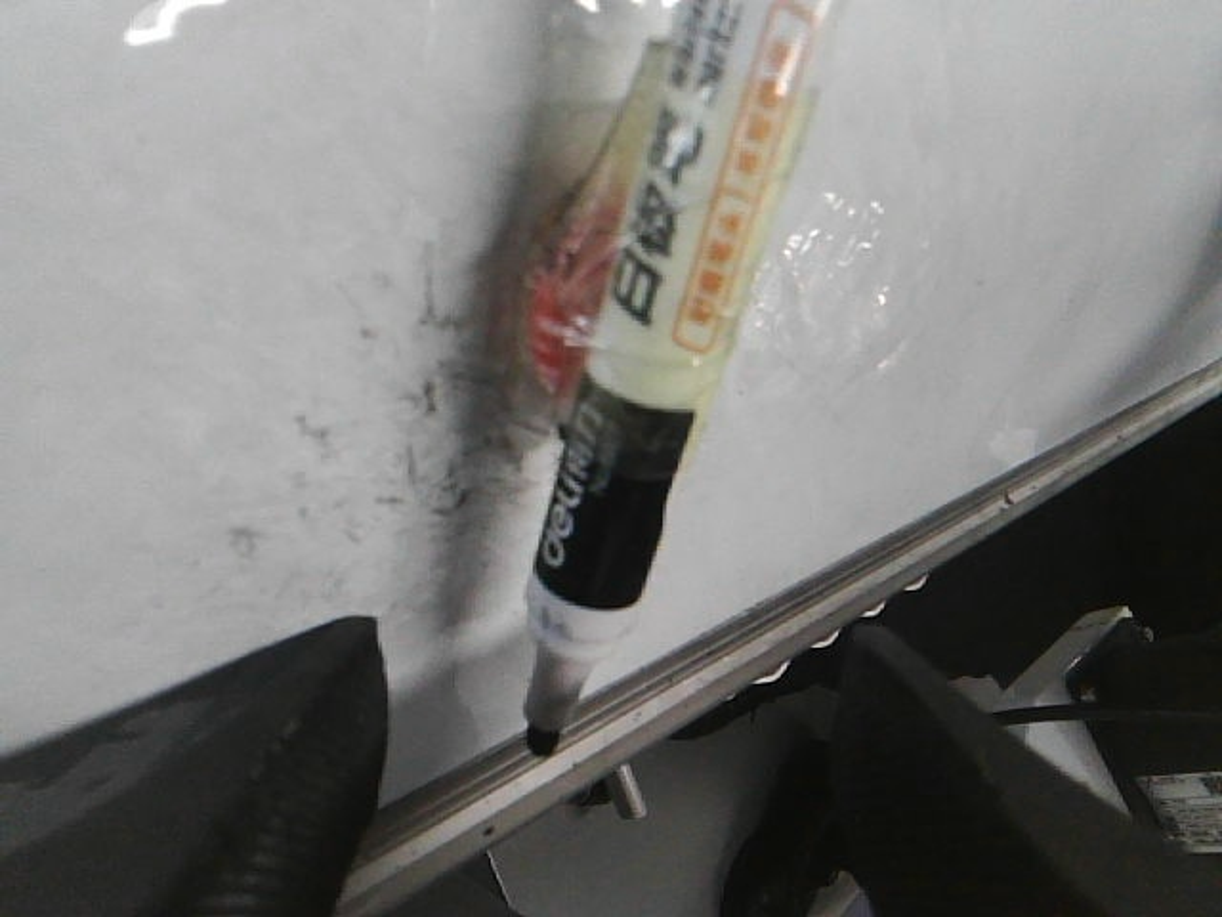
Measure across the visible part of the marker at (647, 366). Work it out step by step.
True size ≈ 1.5 cm
Endpoints: (591, 351), (714, 385)
Size in pixels = √((714 - 591)² + (385 - 351)²) = 128 px
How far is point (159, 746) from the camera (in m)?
0.112
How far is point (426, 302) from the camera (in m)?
0.110
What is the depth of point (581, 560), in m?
0.116
